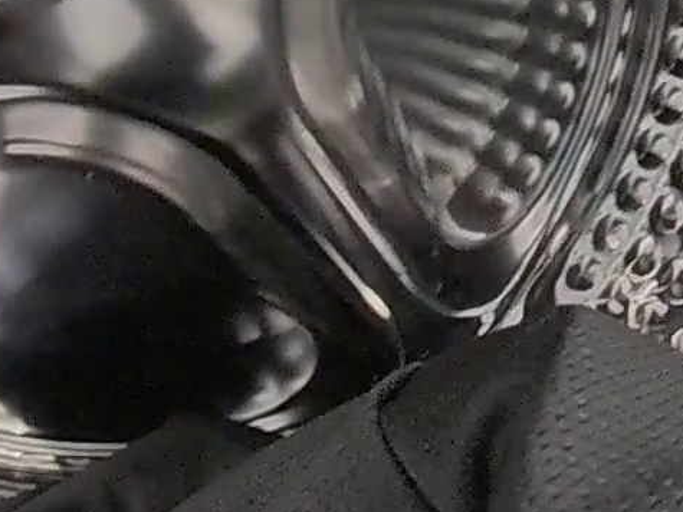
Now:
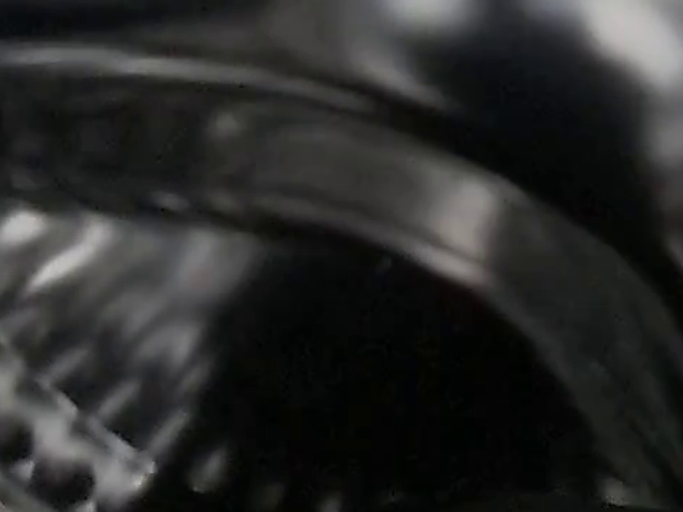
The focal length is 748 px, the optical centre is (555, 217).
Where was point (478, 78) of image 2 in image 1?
[110, 68]
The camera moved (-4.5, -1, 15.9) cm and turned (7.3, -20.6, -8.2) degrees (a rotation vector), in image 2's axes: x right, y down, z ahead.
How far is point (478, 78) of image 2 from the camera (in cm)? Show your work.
Same point in image 1: (110, 68)
Lens distortion: too large to triangulate
Depth: about 14.6 cm
